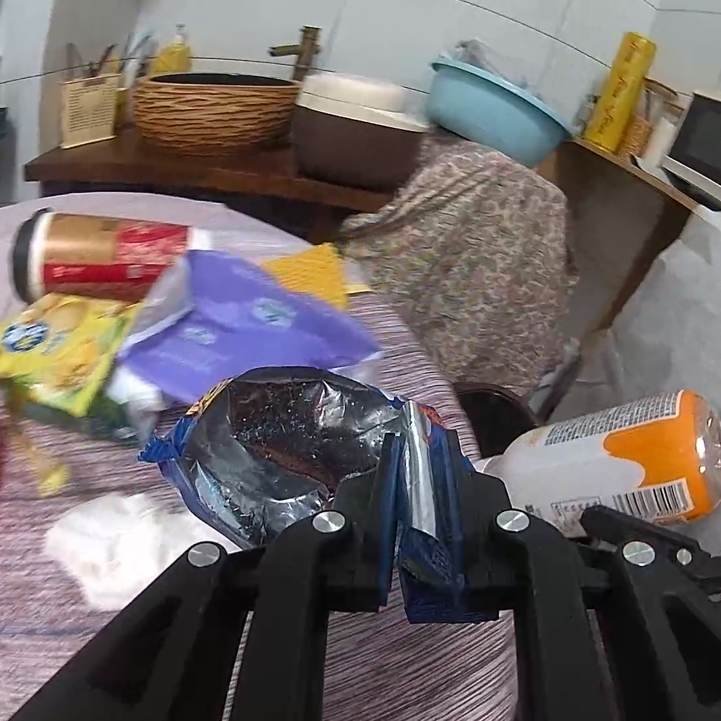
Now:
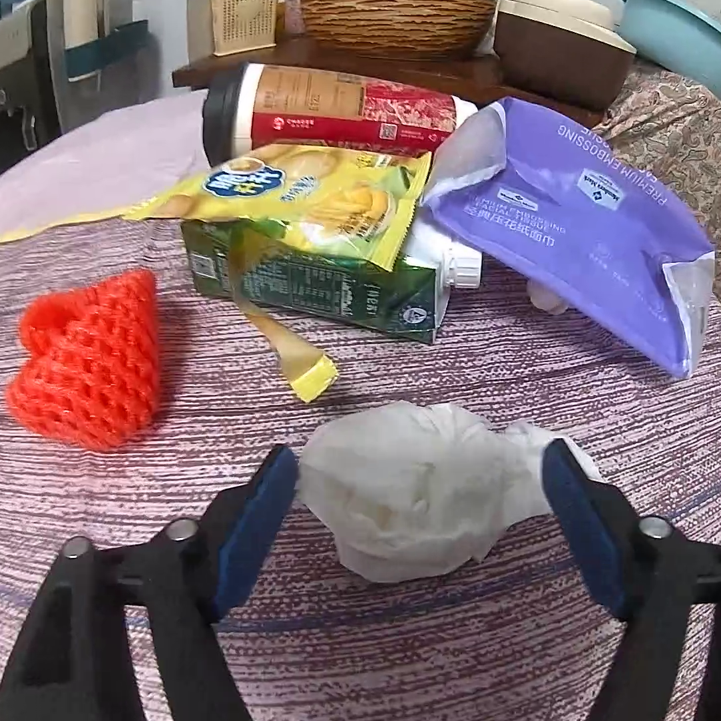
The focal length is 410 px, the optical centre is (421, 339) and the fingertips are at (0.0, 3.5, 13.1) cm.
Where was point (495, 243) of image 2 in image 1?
[166, 379]
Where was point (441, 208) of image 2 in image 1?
[130, 356]
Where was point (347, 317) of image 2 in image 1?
[91, 433]
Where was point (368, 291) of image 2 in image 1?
[94, 418]
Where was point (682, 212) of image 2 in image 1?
[348, 320]
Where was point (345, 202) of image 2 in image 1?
[73, 357]
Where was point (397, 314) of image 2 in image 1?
[115, 432]
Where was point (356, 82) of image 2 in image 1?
[113, 229]
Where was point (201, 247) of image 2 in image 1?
[3, 385]
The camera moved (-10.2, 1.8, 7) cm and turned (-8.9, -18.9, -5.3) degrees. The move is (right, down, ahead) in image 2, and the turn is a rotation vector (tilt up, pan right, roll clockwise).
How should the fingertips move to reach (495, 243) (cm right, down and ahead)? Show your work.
Same point in image 1: (166, 379)
Lens distortion: too large to triangulate
Depth ≈ 16.0 cm
Right of the camera ≈ 3.0 cm
Down from the camera ≈ -3.9 cm
Offset = (right, down, depth) - fingertips = (3.0, -3.9, 16.0) - (0.0, 3.5, 13.1) = (3.0, -7.4, 2.9) cm
If I closed now, would that point be between the fingertips? no
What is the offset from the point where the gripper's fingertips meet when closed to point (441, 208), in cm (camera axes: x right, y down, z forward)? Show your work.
Same point in image 1: (130, 356)
Lens distortion: too large to triangulate
Depth ≈ 15.8 cm
Right of the camera ≈ 0.8 cm
Down from the camera ≈ -5.3 cm
Offset = (right, down, depth) - fingertips = (0.8, -5.3, 15.8) - (0.0, 3.5, 13.1) = (0.8, -8.8, 2.7) cm
If I closed now, would that point be between the fingertips? no
